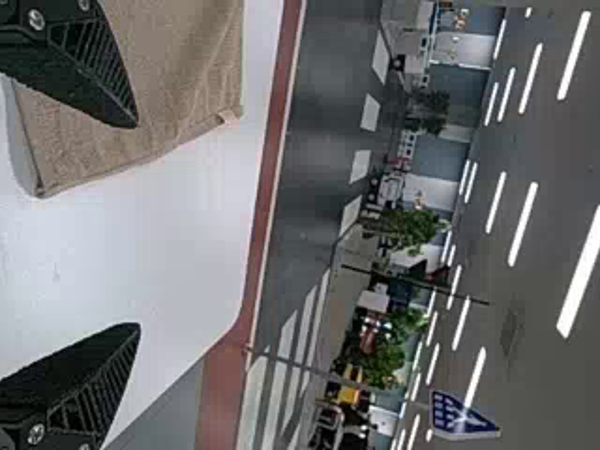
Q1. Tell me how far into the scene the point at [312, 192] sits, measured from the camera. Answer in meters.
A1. about 4.54m

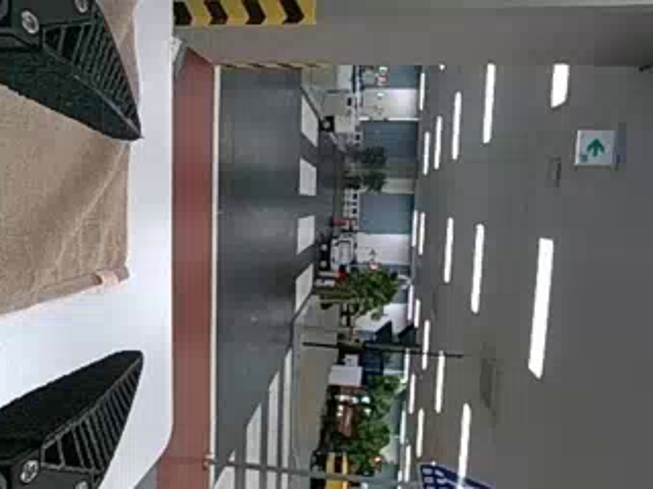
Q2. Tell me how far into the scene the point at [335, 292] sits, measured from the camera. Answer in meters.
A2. about 9.11m

